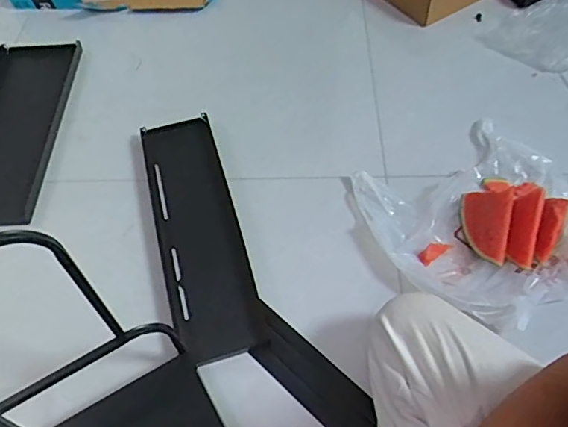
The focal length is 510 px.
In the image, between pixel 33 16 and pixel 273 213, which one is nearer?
pixel 273 213

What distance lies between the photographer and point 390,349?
23.85 inches

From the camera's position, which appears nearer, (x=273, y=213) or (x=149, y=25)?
(x=273, y=213)

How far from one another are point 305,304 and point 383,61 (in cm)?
62.6

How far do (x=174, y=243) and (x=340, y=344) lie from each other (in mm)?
316

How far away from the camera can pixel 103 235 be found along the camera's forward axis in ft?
2.757

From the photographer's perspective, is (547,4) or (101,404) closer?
(101,404)

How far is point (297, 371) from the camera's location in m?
0.719

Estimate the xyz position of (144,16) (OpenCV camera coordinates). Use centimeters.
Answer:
(-33.7, -47.6, 123.6)

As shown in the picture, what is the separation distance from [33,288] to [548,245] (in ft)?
2.583

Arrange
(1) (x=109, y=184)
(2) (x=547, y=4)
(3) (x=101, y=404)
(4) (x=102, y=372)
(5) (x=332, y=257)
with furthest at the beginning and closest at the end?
(2) (x=547, y=4) → (1) (x=109, y=184) → (5) (x=332, y=257) → (4) (x=102, y=372) → (3) (x=101, y=404)

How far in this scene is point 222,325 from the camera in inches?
29.83

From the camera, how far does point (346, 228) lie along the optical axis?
852 mm

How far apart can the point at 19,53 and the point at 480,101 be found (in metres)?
1.031

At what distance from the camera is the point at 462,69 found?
3.608 feet

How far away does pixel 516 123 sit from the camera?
1124mm

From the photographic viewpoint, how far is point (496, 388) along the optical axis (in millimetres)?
566

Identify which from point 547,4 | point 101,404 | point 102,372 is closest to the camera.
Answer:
point 101,404

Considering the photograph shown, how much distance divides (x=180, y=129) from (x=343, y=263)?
41.4cm

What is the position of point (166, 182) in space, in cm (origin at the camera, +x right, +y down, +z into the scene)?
(-21.1, -5.6, 92.1)

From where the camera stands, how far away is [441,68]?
3.665 feet

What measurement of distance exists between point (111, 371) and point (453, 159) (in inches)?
35.18

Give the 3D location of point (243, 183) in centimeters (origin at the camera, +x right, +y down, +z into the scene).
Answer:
(-7.2, -5.4, 91.2)
